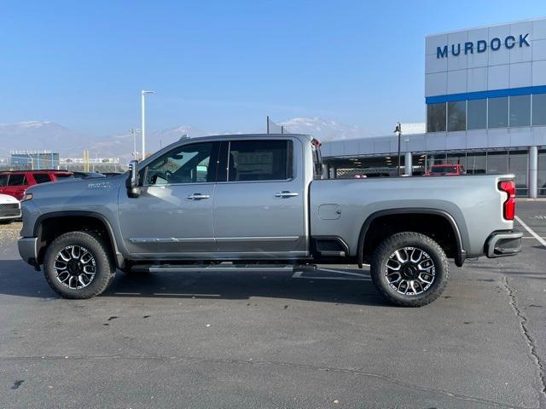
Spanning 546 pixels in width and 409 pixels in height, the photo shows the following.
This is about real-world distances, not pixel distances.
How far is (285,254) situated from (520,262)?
4.96 m

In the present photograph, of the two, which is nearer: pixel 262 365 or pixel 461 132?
pixel 262 365

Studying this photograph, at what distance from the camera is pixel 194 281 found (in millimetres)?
7516

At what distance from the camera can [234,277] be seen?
7.79 metres

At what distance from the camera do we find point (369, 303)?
604 centimetres

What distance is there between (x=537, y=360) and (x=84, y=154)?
51.7m

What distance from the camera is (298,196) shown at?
5.86 metres

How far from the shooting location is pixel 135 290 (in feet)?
23.1

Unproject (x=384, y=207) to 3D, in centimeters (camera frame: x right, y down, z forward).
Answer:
(128, 3, 564)

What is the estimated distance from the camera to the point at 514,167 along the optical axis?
103ft

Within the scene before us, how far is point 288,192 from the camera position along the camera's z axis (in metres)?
5.88

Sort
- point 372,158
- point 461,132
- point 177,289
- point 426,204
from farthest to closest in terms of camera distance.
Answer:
point 372,158
point 461,132
point 177,289
point 426,204

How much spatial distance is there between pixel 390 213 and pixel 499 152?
29.2 m

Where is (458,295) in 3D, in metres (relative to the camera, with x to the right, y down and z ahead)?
(2.40, 1.18, 6.38)

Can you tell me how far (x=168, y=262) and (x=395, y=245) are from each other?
2.82 m

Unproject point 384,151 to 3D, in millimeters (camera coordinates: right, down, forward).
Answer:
(8090, -3875, 35812)

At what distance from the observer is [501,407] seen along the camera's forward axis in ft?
11.1

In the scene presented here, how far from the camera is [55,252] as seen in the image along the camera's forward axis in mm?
6312

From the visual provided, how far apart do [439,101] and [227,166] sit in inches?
1170

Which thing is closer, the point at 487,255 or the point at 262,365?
the point at 262,365

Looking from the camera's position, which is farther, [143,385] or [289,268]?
[289,268]

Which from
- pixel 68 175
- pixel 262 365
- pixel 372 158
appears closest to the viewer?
pixel 262 365

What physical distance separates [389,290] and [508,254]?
1.41 meters
